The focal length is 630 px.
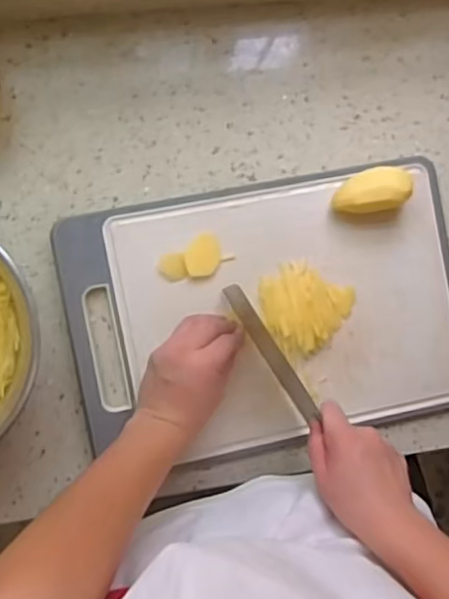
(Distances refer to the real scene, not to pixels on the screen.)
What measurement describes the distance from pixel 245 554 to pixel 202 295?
1.024 feet

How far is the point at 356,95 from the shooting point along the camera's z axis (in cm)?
69.8

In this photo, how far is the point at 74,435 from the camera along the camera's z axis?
68.7cm

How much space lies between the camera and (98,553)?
45.5cm

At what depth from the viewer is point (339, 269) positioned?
2.280 ft

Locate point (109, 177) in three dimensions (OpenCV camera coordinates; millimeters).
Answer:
(-122, -131, 675)

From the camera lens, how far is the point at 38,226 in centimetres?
67.5

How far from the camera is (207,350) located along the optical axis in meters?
0.604

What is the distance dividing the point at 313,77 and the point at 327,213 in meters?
0.155

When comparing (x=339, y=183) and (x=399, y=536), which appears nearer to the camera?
(x=399, y=536)

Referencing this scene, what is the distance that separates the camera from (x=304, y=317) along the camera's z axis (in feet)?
2.225

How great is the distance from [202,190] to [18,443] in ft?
1.082

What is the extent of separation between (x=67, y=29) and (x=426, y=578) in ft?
2.065

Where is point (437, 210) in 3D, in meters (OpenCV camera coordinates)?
(0.245, -0.103, 0.713)

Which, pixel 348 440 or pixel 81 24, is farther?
pixel 81 24

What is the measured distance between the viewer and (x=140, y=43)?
67.4 centimetres

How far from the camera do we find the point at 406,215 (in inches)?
27.01

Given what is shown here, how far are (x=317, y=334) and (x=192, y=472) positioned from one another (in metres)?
0.202

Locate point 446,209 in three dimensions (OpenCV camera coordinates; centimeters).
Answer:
(25.7, -10.4, 71.8)

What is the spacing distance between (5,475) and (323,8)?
2.002 feet
